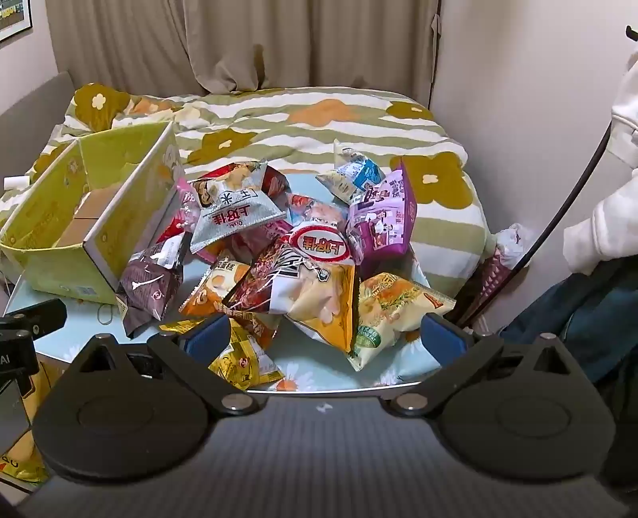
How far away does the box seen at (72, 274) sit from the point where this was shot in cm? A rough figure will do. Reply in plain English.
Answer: It's roughly 28 cm from the lens.
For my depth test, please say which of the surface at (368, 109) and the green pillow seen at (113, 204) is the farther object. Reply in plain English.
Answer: There isn't a green pillow in this view.
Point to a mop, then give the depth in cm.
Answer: I can't answer that: there isn't a mop in the photo.
